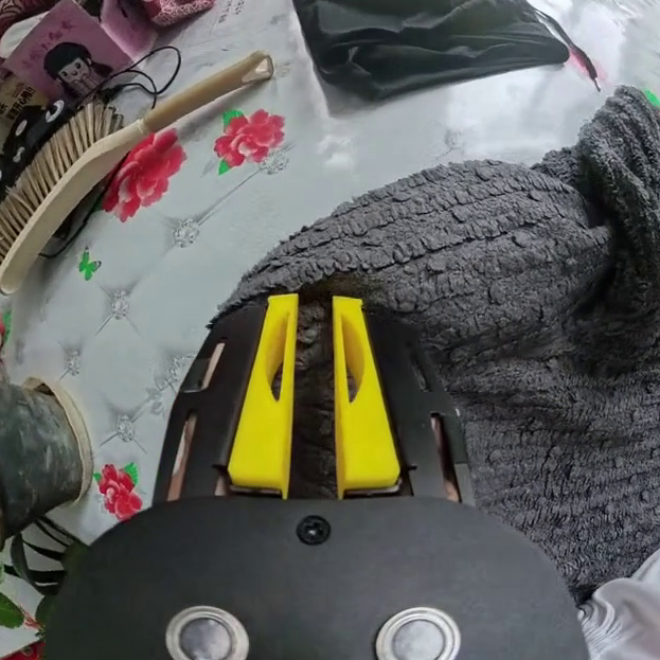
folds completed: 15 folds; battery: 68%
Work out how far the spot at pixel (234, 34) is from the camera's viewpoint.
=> roughly 31.1 cm
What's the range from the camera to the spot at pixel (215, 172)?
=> roughly 29.3 cm
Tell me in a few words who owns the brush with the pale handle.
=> Can't tell from the photo.
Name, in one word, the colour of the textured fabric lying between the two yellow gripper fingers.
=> Grey
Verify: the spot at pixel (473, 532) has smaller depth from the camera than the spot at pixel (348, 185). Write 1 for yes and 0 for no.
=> 1
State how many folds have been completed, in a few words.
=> 15 folds
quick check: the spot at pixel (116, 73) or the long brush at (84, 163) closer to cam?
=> the long brush at (84, 163)
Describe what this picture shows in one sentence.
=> A black gripper with two yellow fingers reaches toward a crumpled dark grey textured cloth on a pale, flower-patterned surface, with a brush, a black bag and a potted plant nearby.
